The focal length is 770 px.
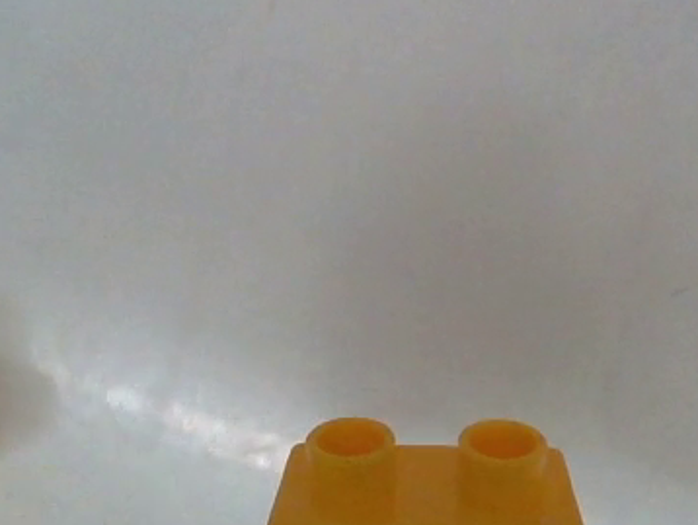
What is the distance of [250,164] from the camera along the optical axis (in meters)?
0.14

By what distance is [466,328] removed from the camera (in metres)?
0.14

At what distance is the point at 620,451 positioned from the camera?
0.13 metres

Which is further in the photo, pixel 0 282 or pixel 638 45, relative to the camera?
pixel 0 282

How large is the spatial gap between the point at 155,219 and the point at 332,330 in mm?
37

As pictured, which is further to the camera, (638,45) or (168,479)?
(168,479)

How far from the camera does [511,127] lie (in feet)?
0.42

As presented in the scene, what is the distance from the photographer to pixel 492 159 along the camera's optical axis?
0.13m

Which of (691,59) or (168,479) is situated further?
(168,479)

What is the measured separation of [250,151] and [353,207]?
20mm

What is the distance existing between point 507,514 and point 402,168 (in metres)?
0.07

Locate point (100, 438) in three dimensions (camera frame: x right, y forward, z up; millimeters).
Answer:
(-47, 147, -33)

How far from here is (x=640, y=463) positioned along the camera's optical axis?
5.23 inches

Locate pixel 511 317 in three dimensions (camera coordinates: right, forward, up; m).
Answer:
(0.029, 0.133, -0.010)

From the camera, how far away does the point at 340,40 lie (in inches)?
5.20

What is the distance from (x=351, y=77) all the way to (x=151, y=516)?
9.0 centimetres

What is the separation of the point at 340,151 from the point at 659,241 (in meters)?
0.06

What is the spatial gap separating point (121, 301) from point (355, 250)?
1.73 inches

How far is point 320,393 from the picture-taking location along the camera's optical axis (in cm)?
14.0

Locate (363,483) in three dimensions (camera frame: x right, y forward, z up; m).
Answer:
(0.001, 0.073, -0.021)

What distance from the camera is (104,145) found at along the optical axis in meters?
0.14
